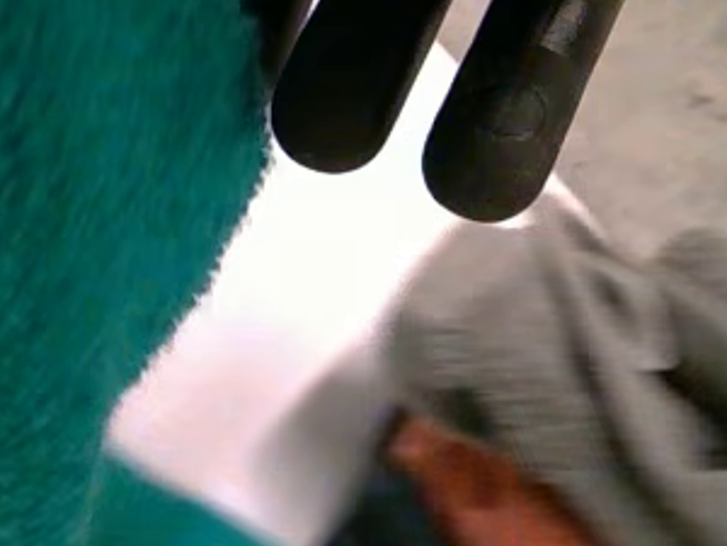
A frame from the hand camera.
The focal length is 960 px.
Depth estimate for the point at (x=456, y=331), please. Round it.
The depth is 26 centimetres.
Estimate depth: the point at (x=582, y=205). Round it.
About 73 centimetres from the camera.
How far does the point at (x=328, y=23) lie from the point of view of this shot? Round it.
About 13 centimetres.
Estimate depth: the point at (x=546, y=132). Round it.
12 centimetres from the camera.
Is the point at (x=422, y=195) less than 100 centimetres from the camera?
Yes
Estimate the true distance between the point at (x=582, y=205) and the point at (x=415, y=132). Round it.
That's roughly 19 centimetres.
